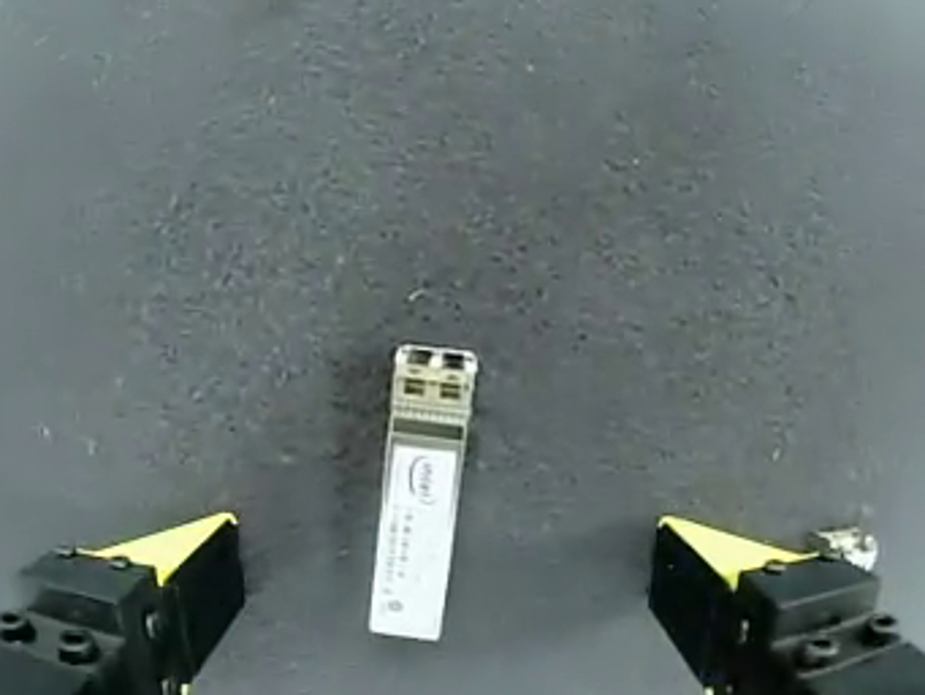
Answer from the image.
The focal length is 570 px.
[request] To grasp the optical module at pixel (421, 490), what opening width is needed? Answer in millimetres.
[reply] roughly 13 mm
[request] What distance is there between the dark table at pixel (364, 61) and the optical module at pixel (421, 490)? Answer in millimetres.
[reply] roughly 83 mm
